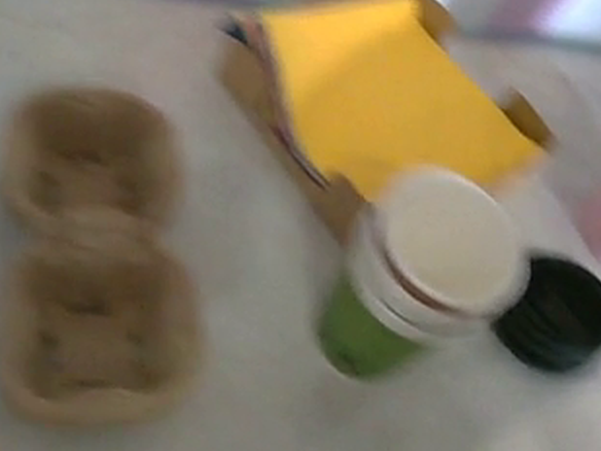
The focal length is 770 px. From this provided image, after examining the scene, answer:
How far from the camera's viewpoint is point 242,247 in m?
0.542

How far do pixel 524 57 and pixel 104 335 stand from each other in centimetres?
54.0

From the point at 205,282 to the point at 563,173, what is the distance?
1.223 feet

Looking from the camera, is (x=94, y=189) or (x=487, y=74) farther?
(x=487, y=74)

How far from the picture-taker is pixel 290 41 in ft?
1.883

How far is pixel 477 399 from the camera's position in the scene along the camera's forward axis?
0.544 meters

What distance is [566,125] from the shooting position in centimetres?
74.9

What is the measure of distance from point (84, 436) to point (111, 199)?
14.6 cm

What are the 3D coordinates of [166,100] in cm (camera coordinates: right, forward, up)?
(-10.3, 58.7, 9.7)

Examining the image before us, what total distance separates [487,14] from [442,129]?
0.771ft

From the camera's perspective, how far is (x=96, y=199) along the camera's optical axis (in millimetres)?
500

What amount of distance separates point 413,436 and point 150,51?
35.1cm

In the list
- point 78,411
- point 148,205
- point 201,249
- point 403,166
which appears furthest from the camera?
point 403,166

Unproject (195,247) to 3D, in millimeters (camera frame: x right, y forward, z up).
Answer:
(-71, 529, -14)

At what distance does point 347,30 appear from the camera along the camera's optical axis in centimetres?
62.3

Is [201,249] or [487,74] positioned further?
[487,74]

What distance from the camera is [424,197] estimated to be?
430 mm

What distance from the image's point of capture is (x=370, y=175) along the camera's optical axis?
57.3 centimetres

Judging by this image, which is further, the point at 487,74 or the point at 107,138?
the point at 487,74

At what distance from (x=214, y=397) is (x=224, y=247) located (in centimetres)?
10.5

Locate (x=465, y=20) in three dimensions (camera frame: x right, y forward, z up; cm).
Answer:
(17.6, 78.7, 21.8)

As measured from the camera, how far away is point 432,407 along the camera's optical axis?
0.528m

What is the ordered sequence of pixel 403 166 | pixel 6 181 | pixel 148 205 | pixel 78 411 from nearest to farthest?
pixel 78 411, pixel 6 181, pixel 148 205, pixel 403 166
